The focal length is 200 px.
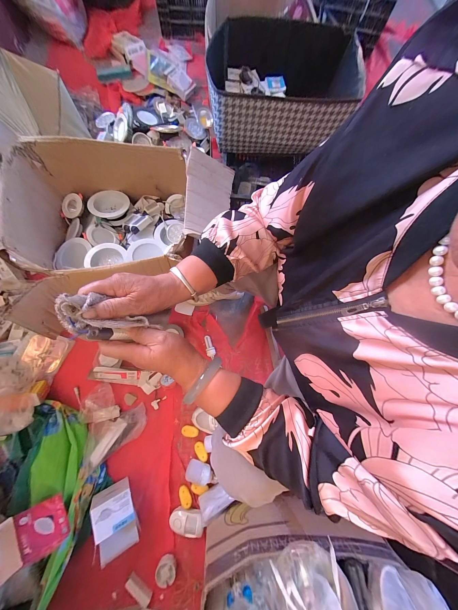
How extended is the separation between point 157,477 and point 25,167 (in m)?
1.05

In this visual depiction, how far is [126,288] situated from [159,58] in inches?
66.86

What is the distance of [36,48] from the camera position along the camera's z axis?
1391 millimetres

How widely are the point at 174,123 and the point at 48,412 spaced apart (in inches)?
42.54

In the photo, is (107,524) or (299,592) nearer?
(299,592)

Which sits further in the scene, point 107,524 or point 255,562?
point 107,524

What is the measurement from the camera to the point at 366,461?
0.553ft

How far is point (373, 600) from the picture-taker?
36.8cm

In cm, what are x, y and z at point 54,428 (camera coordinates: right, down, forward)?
(-55.7, 39.3, 63.8)

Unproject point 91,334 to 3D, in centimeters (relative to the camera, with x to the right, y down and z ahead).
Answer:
(-16.3, 3.5, 23.6)

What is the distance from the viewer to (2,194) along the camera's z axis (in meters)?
0.53

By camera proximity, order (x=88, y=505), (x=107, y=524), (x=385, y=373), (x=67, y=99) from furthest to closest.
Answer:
(x=67, y=99) > (x=88, y=505) > (x=107, y=524) > (x=385, y=373)

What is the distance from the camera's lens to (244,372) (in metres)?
0.77

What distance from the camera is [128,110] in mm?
683

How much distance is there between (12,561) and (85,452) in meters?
0.23

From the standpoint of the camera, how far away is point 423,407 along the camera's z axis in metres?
0.15

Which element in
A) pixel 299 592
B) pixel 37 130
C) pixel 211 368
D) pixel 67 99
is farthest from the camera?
pixel 37 130

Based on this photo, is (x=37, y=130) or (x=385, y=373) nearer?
(x=385, y=373)

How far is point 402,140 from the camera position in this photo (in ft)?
0.48

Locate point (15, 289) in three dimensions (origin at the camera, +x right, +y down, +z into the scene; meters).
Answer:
(-0.809, -0.059, 0.760)

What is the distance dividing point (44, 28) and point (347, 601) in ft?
9.54

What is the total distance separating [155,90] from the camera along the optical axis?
1.15m

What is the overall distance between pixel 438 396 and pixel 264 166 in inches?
42.65
